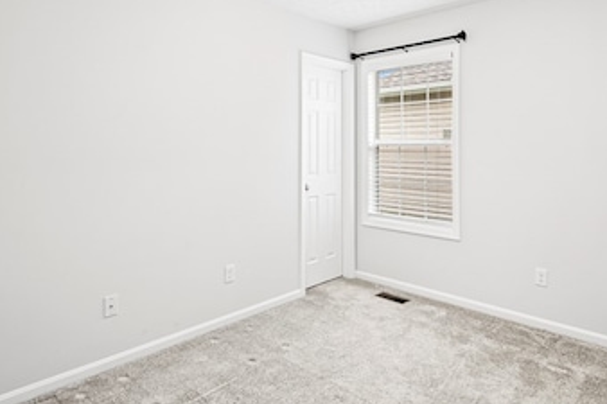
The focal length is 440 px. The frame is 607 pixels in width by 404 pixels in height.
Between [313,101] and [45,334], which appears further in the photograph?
[313,101]

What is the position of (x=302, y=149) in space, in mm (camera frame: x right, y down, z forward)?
(1, -493, 3913)

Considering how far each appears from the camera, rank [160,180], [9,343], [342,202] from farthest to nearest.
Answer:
[342,202] > [160,180] > [9,343]

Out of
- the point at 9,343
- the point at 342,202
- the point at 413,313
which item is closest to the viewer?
the point at 9,343

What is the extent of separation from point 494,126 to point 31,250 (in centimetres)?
324

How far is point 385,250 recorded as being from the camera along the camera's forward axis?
4.32 metres

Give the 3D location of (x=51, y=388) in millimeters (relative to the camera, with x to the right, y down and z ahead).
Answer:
(-1359, 977, 2615)

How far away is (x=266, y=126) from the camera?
11.8 ft

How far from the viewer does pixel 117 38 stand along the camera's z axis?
2631 mm

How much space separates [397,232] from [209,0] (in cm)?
260

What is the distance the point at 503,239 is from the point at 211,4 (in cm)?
285

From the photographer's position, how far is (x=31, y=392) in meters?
2.54

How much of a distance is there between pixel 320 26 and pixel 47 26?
234cm

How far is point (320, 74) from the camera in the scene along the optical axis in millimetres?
4109

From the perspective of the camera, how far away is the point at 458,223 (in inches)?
147

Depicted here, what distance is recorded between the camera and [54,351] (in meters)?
2.63

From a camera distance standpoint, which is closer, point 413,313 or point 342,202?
point 413,313

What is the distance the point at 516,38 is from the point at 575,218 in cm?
139

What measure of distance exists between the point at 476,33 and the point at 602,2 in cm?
88

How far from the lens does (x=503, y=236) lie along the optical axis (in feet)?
11.5

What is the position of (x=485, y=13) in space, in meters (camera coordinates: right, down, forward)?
(1.47, -1.53, 3.35)

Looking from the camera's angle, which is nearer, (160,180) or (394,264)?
(160,180)

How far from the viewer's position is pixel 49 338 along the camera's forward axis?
2596 millimetres
